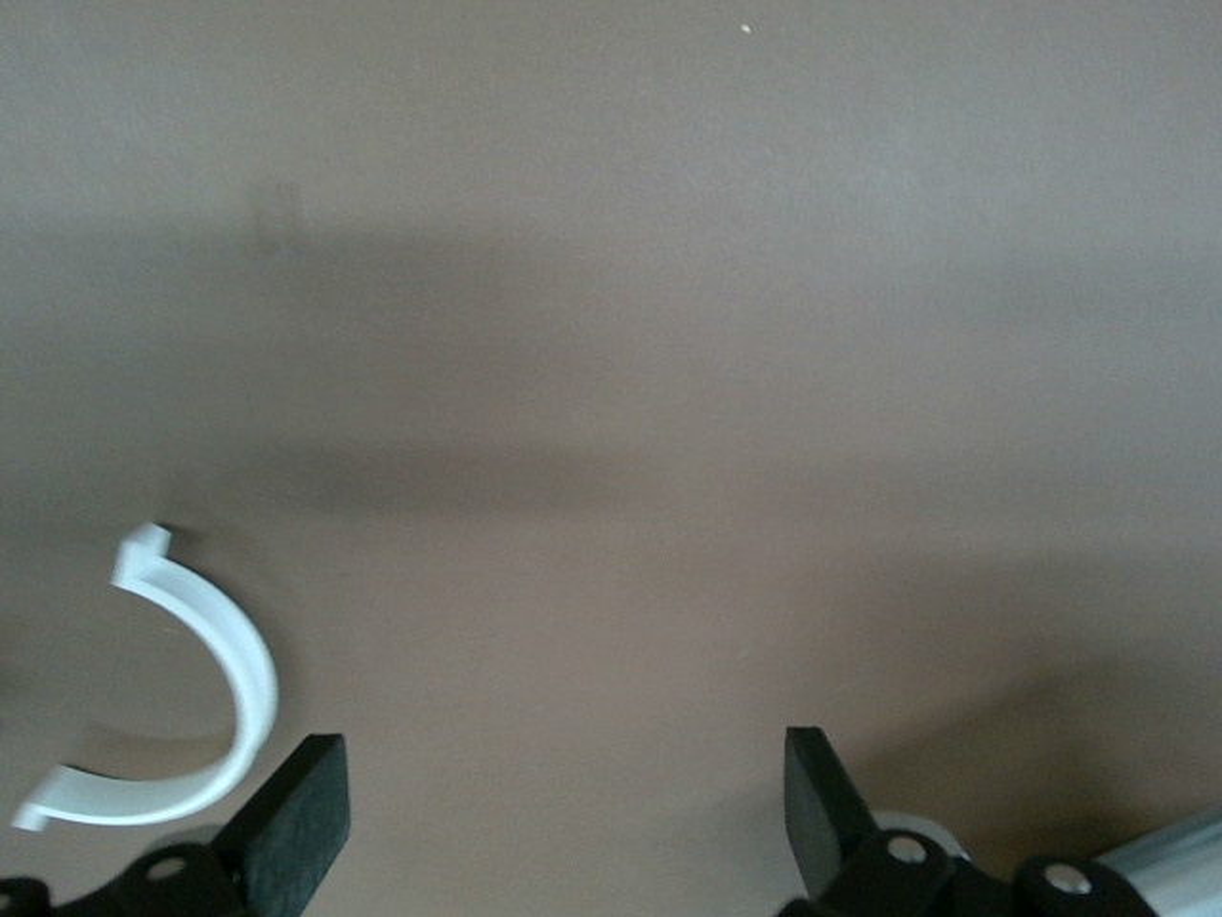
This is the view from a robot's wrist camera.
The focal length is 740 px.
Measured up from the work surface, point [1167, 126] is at 0.0 centimeters.
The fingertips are 21.1 centimeters off the work surface.
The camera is 34.5 centimeters above the work surface.
